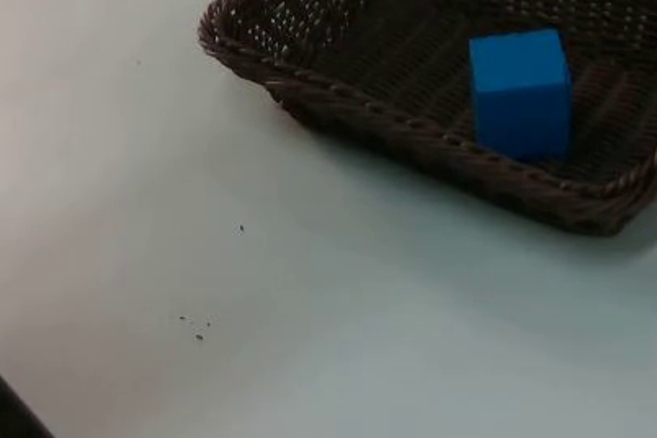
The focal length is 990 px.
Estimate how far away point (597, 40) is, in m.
0.617
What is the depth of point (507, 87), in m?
0.526
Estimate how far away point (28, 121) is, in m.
0.629
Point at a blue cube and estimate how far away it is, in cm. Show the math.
Pixel: (523, 85)
Edges: (475, 100), (571, 91)
Size in pixels = √((571 − 475)² + (100 − 91)²) = 96 px
Physical size ≈ 5.1 cm
Distance from the camera = focal length × physical size ÷ size in pixels = 990 × 5.1 ÷ 96 = 52.6 cm
